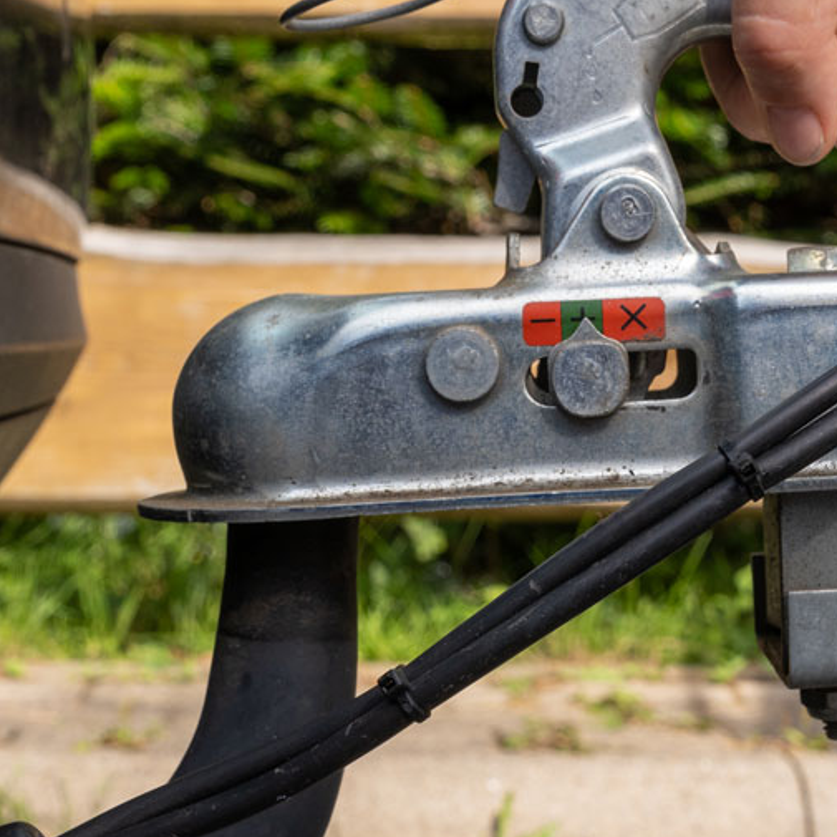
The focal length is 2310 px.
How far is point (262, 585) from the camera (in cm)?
53.9
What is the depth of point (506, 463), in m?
0.497
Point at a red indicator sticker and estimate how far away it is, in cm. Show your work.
Pixel: (599, 315)
Edges: (521, 324), (663, 317)
Size in the image = √((663 - 521)² + (324 - 317)²) = 142 px
Real size ≈ 3.1 cm
Depth = focal length · real size / size in the image = 2310 · 3.1 / 142 = 50.4 cm
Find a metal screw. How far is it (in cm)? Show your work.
Pixel: (589, 373)
Edges: (582, 320), (595, 416)
Size in the image = √((595 - 582)² + (416 - 320)²) = 97 px
Real size ≈ 2.1 cm
Depth = focal length · real size / size in the image = 2310 · 2.1 / 97 = 50.0 cm
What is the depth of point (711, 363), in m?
0.498
